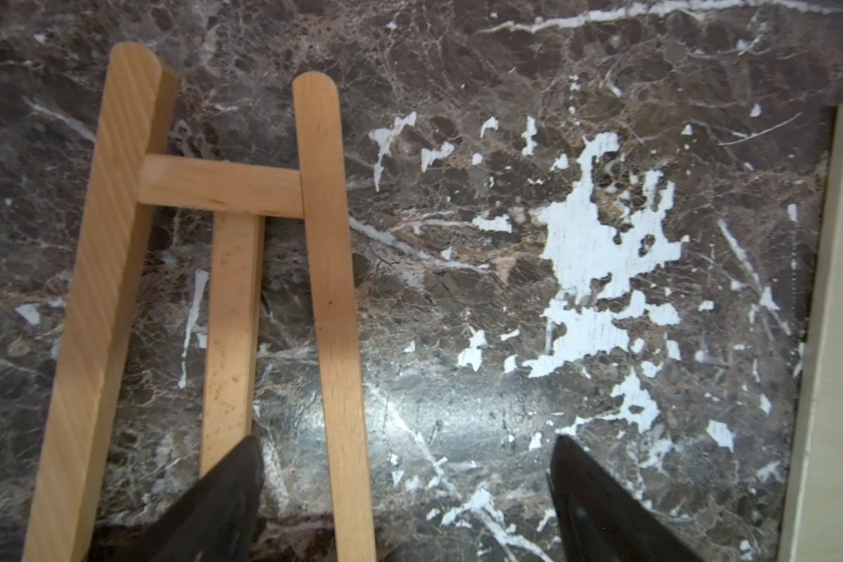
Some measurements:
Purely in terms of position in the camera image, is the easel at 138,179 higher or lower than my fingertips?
Higher

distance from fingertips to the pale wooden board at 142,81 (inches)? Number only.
6

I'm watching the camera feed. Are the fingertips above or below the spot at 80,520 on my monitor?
Above

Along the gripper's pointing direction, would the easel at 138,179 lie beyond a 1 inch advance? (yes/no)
Yes

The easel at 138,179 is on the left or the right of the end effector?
left

